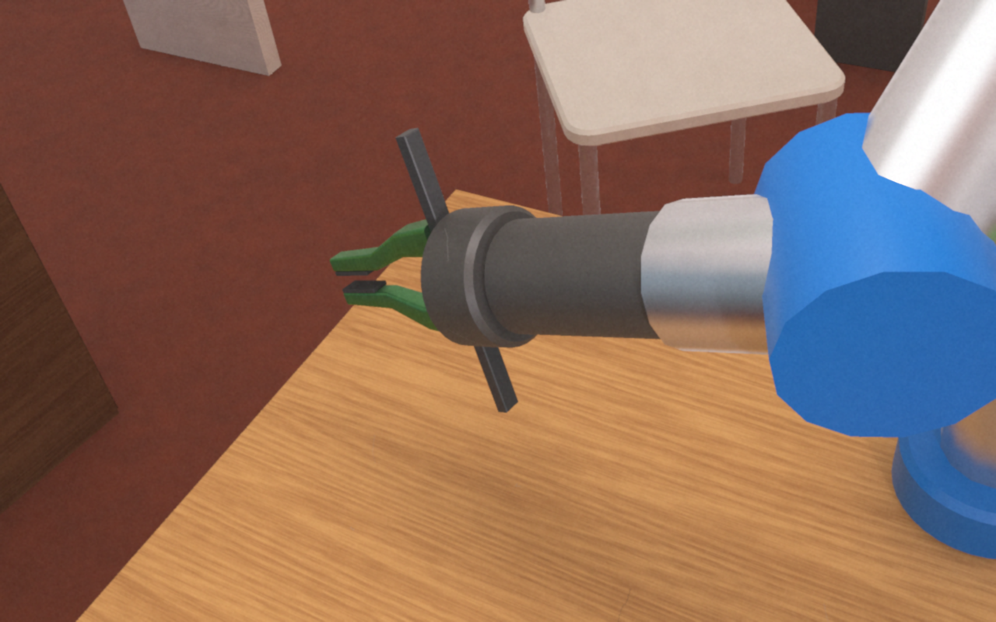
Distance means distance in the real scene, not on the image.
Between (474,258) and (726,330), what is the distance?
0.360 feet

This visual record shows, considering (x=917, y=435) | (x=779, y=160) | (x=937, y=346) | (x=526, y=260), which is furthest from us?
(x=917, y=435)

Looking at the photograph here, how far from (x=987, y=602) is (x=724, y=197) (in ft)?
0.93

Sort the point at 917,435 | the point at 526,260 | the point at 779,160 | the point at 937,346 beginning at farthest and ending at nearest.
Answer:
the point at 917,435
the point at 526,260
the point at 779,160
the point at 937,346

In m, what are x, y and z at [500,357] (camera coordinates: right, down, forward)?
(0.001, 0.020, 0.475)

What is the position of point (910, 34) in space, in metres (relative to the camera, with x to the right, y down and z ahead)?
(0.907, -0.609, 2.382)

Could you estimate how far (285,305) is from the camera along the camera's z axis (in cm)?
210.3

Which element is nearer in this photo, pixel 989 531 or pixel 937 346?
pixel 937 346

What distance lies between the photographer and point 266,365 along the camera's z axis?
1988 millimetres

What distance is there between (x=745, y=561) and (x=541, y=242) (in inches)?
9.44

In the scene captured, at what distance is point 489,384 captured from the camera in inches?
18.77

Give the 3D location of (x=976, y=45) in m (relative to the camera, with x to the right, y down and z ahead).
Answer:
(0.140, -0.078, 0.317)

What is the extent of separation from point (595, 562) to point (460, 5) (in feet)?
8.34

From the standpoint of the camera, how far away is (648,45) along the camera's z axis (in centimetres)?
177.6

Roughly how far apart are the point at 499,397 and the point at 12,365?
145.7cm

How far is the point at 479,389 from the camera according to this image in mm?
658

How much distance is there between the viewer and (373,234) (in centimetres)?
223.4

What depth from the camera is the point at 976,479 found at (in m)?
0.53

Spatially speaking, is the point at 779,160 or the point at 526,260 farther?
the point at 526,260

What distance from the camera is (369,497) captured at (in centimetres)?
60.8

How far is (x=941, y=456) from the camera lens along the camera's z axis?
544 mm

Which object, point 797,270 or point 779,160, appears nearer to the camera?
point 797,270
